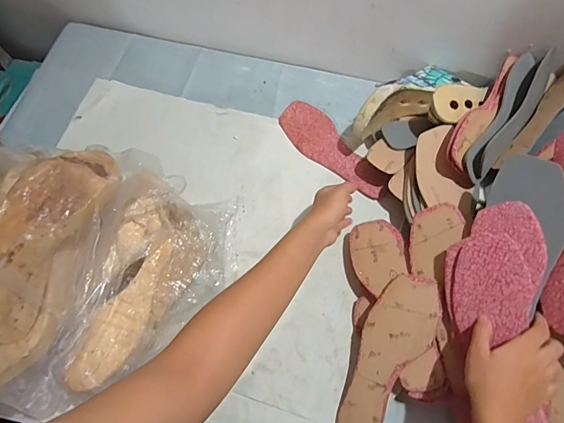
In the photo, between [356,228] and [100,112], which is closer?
[356,228]

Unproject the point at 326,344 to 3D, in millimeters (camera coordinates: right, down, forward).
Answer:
(66, 196, 546)

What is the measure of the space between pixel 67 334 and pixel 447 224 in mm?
486

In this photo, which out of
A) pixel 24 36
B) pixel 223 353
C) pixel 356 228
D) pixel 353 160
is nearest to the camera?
pixel 223 353

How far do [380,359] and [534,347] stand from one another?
18.4cm

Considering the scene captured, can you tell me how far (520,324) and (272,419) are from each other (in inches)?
13.26

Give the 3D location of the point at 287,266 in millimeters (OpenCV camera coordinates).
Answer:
(7, 62, 427)

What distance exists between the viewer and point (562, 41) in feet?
1.816

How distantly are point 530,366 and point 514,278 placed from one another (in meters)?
0.095

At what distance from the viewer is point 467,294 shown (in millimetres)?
446

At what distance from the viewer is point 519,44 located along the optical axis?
1.903 feet

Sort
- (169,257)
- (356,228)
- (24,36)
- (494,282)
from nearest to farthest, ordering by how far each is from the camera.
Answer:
(494,282) < (169,257) < (356,228) < (24,36)

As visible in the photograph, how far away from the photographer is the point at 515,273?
41.8 centimetres

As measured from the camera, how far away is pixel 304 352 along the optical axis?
0.542 m

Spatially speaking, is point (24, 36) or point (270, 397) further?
point (24, 36)

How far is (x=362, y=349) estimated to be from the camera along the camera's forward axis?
20.05 inches

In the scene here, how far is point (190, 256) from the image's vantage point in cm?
50.0

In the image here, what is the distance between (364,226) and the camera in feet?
1.863

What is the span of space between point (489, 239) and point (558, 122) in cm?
21.5

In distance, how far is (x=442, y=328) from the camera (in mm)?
473

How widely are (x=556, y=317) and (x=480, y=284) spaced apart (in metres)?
0.087

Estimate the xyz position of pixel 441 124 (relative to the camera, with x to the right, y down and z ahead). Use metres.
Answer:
(0.249, -0.137, 0.567)

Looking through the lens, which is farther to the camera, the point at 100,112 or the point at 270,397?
the point at 100,112
